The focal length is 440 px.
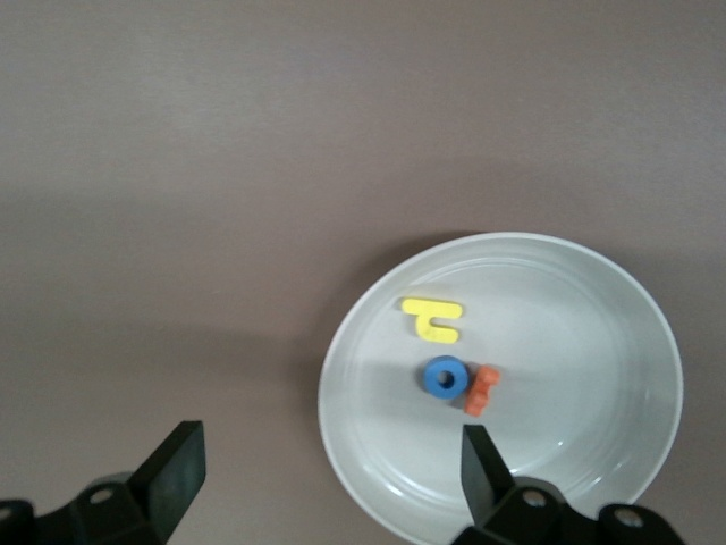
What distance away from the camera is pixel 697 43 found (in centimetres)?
22.2

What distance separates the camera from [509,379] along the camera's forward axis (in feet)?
0.853

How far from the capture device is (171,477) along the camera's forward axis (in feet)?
0.407

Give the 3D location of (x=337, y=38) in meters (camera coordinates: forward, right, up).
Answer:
(0.231, -0.015, 0.125)

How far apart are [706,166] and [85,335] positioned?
14.77 inches

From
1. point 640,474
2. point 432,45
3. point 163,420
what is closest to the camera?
point 432,45

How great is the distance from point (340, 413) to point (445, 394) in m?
0.062

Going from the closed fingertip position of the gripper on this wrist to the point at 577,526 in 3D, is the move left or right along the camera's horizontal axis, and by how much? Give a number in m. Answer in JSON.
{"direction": "right", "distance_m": 0.060}

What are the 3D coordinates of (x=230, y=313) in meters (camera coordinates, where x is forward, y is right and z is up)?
(0.267, -0.082, -0.024)

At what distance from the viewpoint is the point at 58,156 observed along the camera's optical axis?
0.252 metres

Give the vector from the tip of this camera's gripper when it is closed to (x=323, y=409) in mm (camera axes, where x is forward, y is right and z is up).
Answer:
(83, -13, -16)

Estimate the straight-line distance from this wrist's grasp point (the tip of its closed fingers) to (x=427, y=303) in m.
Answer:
0.103

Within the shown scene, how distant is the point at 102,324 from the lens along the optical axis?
0.273 m

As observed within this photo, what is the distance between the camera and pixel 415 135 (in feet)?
0.785

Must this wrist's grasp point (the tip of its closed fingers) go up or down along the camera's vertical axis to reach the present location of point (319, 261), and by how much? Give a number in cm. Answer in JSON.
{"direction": "up", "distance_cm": 6.7}

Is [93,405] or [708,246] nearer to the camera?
[708,246]

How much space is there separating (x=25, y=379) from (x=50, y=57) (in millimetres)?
200

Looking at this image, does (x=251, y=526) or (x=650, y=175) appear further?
(x=251, y=526)

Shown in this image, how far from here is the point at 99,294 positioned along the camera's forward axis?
0.269m

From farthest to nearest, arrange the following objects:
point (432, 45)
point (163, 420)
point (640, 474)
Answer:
1. point (163, 420)
2. point (640, 474)
3. point (432, 45)

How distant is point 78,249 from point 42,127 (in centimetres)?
7.1

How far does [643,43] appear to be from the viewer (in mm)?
224

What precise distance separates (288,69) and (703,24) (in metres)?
0.213

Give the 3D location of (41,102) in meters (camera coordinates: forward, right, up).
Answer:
(0.247, -0.184, 0.097)

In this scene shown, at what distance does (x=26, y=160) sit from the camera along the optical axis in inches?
10.00

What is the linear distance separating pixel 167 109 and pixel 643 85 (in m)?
0.257
